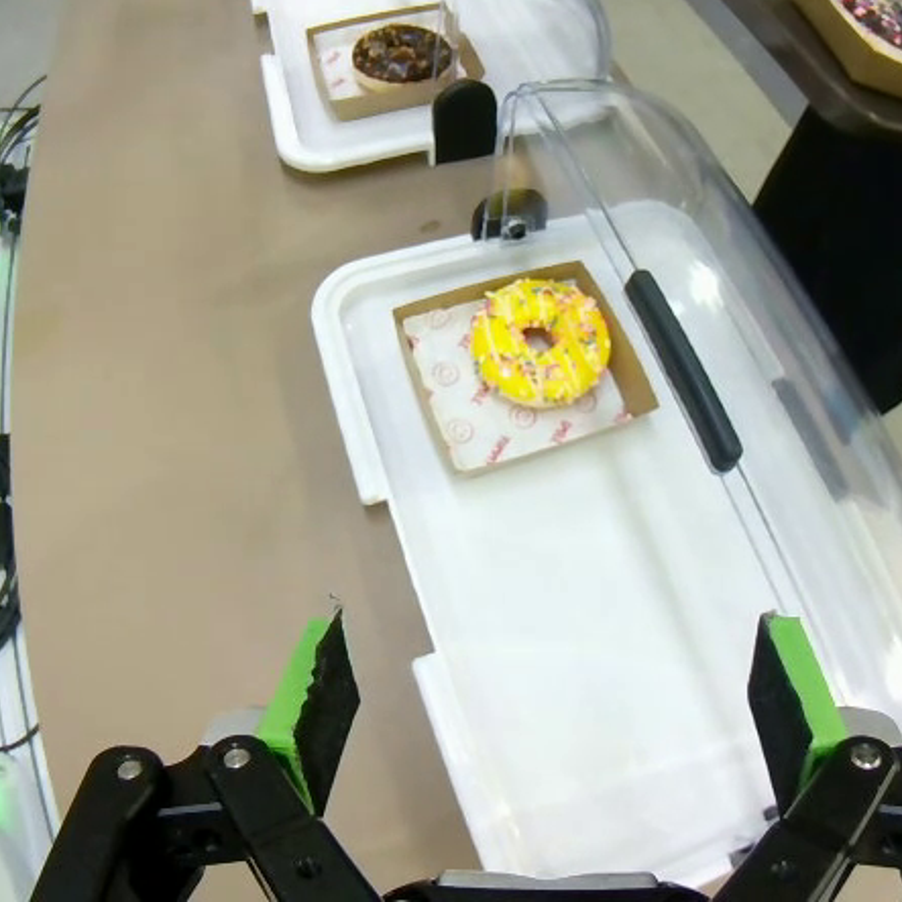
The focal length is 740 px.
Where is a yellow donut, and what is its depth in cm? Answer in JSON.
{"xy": [538, 377], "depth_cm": 48.0}
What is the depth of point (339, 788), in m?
0.38
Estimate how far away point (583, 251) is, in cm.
55.0
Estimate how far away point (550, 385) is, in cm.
47.9
